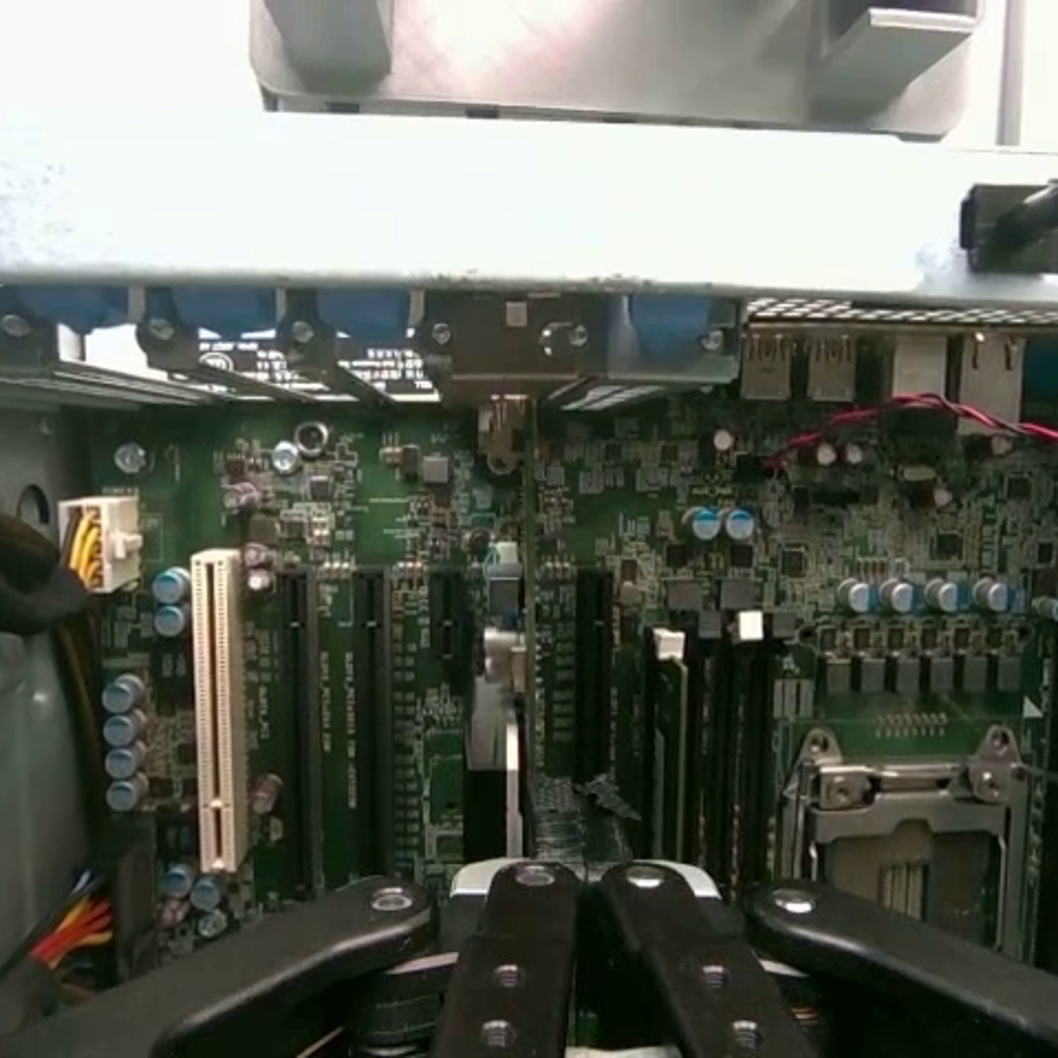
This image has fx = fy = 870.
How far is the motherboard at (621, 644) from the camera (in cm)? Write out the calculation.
Real size ≈ 27.3 cm
Edges: (102, 644), (1052, 644)
Size in pixels = 1052 − 102 = 950 px
Depth = focal length × real size / size in pixels = 870 × 27.3 / 950 = 25.0 cm
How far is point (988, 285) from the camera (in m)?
0.093
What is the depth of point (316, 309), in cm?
12.5
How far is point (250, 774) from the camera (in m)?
0.242
